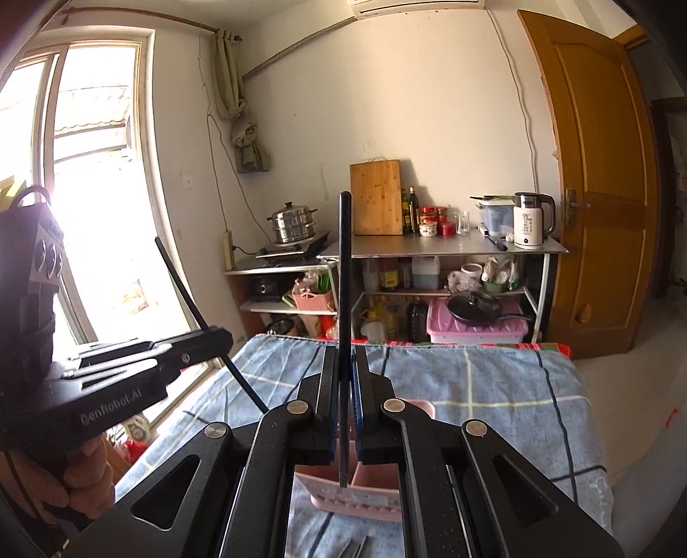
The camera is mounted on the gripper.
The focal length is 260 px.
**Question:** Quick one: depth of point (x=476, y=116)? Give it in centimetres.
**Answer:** 110.6 cm

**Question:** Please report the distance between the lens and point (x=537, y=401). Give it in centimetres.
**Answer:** 32.4 cm

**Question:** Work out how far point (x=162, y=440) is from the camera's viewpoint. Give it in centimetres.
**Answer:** 36.9 cm

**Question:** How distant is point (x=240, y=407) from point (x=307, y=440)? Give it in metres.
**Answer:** 0.471 m

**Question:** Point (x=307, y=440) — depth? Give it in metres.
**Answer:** 0.068 m

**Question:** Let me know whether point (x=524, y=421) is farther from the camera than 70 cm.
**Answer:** no

